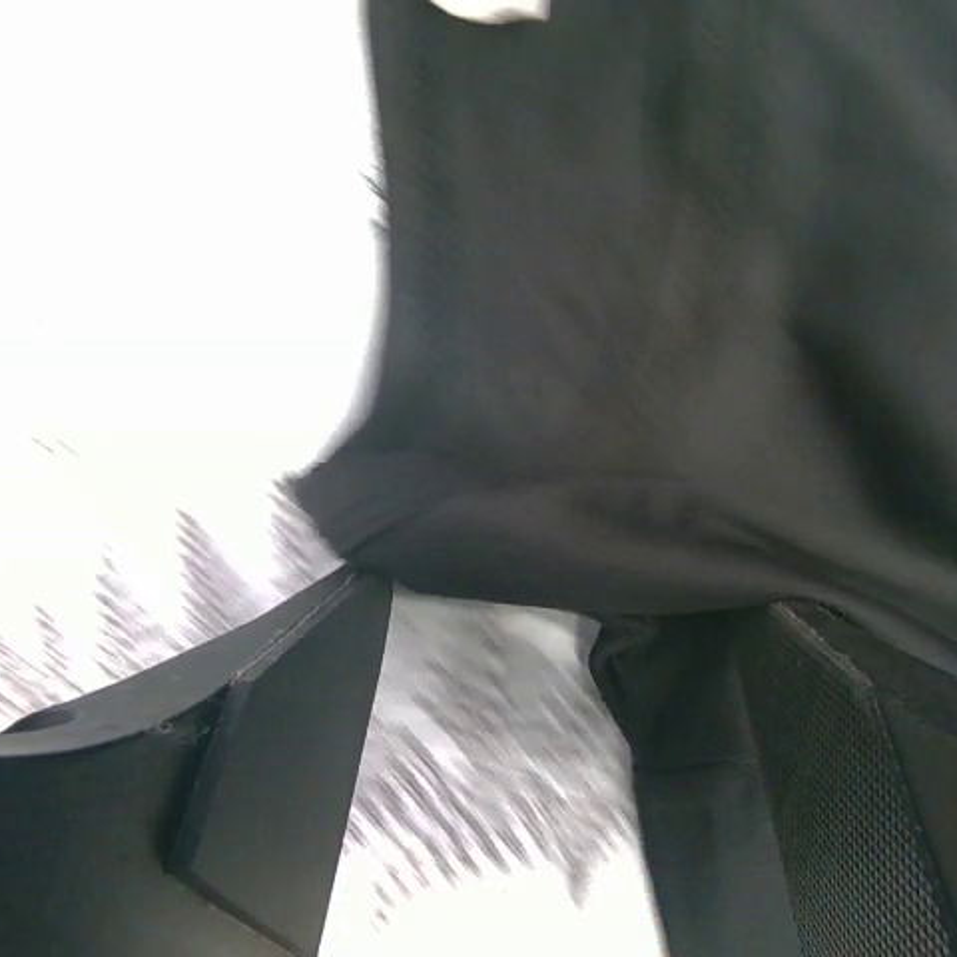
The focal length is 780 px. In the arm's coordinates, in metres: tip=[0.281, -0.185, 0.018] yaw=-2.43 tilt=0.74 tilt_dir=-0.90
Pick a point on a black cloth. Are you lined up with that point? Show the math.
Black cloth: at (788, 298)
Where the gripper would land if it went straight down: (551, 580)
Offset right in the image: about 0.042 m
Offset up in the image: about 0.052 m
Image right, in the arm's axes = (cos(yaw), sin(yaw)) = (cos(-2.43), sin(-2.43)) = (-0.757, -0.653)
Image up, in the arm's axes = (-sin(yaw), cos(yaw)) = (0.653, -0.757)
Move = offset right * image right + offset up * image up = 0.042 * (-0.757, -0.653) + 0.052 * (0.653, -0.757) = (0.002, -0.067) m
Goal = tip + move = (0.281, -0.185) + (0.002, -0.067) = (0.283, -0.252) m
Length of the move = sqrt(0.002^2 + (-0.067)^2) = 0.067 m
Lined up (within 0.02 m)? 0.067 >= 0.02, so no
